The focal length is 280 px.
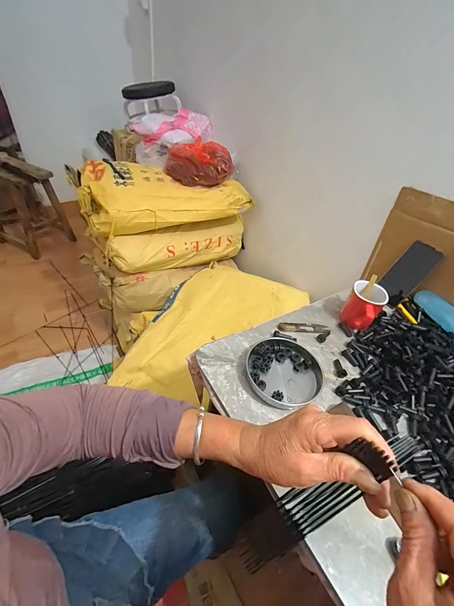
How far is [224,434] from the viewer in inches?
11.20

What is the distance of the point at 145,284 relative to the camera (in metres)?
1.174

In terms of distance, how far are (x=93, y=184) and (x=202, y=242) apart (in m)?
0.470

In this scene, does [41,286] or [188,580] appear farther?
[41,286]

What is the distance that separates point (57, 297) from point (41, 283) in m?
0.245

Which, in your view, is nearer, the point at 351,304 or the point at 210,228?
the point at 351,304

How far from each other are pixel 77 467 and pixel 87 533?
2.022 ft

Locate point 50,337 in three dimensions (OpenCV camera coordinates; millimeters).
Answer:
(-1003, 194, 1579)

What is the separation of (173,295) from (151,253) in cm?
21.0

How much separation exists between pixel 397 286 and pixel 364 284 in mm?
317

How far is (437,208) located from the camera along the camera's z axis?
0.662 m

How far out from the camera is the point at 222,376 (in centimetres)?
51.3

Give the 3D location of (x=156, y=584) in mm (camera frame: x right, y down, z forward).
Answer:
(-121, 485, 479)

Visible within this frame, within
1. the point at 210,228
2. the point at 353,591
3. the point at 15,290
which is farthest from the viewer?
the point at 15,290

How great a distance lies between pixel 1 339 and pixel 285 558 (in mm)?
1757

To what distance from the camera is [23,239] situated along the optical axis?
7.224 feet

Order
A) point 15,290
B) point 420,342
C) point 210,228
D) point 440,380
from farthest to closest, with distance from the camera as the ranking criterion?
point 15,290 → point 210,228 → point 420,342 → point 440,380

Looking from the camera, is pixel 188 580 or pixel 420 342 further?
pixel 188 580

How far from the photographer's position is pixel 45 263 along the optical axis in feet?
6.947

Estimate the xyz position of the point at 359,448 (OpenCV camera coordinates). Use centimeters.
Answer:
(11.2, 12.3, 23.6)

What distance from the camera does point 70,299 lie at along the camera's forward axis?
1.791 m

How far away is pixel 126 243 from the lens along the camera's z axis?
1087mm

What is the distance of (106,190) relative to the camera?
1010 mm
